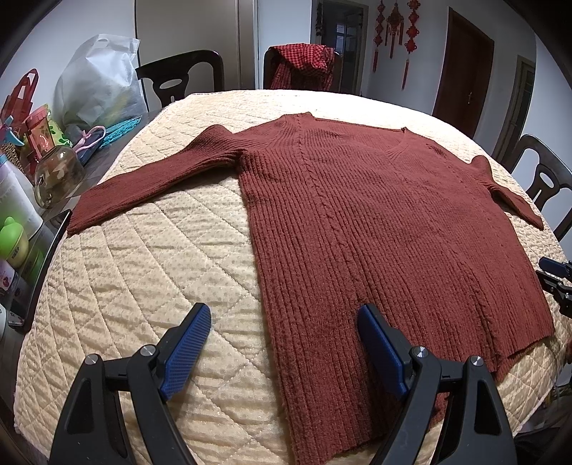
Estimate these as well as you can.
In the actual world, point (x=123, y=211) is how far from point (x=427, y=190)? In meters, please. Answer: The Euclidean distance from point (x=123, y=211) to point (x=427, y=190) measures 0.314 meters.
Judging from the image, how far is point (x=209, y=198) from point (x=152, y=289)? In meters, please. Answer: The distance separating point (x=209, y=198) and point (x=152, y=289) is roughly 0.095 meters.
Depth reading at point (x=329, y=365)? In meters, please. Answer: The estimated depth of point (x=329, y=365) from the camera is 0.095 meters.
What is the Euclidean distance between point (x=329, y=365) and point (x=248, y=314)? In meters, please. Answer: The segment joining point (x=329, y=365) and point (x=248, y=314) has a length of 0.051 meters.
